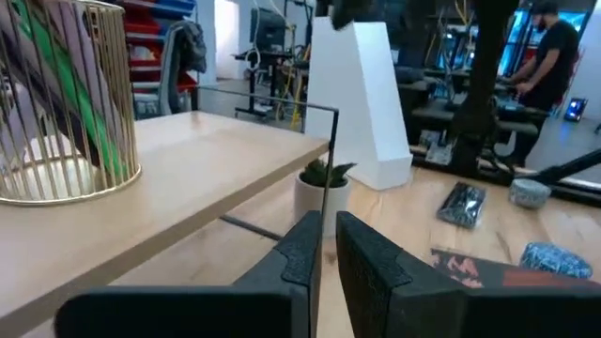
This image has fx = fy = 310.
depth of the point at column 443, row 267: 31 cm
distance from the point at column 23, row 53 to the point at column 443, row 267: 36 cm
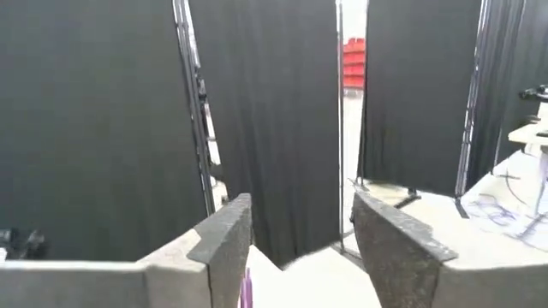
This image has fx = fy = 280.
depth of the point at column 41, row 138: 97 cm
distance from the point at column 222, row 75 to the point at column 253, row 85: 15 cm
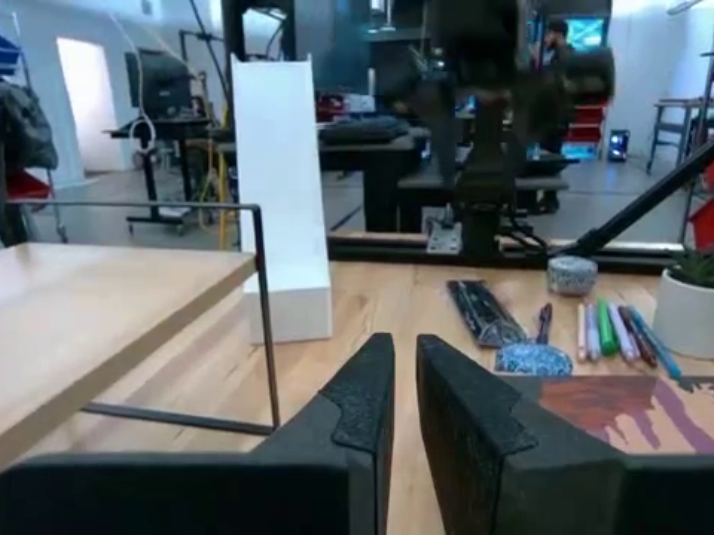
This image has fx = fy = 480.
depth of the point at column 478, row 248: 74 cm
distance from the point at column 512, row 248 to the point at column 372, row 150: 42 cm
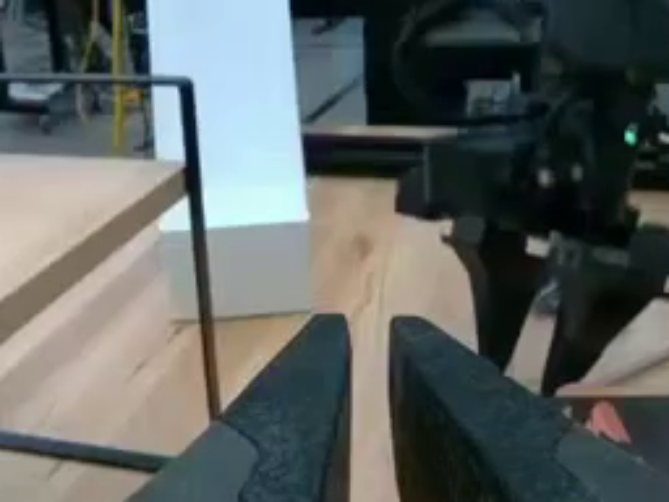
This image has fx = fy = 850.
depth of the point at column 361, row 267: 60 cm
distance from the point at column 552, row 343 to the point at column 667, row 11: 16 cm
